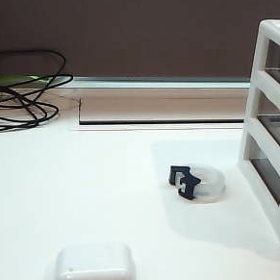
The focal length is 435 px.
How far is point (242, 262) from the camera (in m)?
0.348
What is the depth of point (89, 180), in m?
0.442
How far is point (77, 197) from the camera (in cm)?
41.2
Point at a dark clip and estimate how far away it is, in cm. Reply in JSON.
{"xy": [193, 181], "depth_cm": 42.3}
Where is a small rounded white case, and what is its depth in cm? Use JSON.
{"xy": [95, 269], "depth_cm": 30.2}
